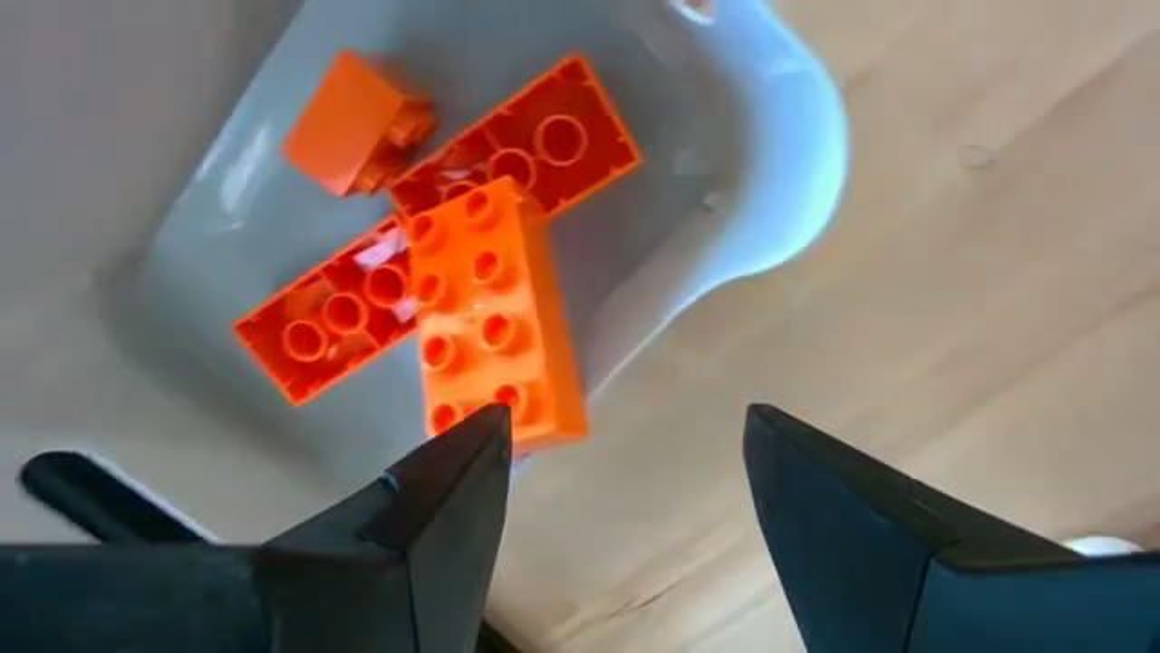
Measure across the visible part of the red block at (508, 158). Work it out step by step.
Physical size ≈ 3.1 cm
Endpoints: (481, 119), (550, 217)
Size in the image = sqrt((550 - 481)^2 + (217 - 119)^2) = 120 px
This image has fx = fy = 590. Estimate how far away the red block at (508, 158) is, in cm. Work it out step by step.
Distance = focal length * physical size / size in the image = 590 * 3.1 / 120 = 15.2 cm
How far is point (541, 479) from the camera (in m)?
0.217
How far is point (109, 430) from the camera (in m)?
0.173
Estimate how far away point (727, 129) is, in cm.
17.4
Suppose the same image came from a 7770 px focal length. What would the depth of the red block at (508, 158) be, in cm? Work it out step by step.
Distance = focal length * physical size / size in the image = 7770 * 3.1 / 120 = 200.7 cm
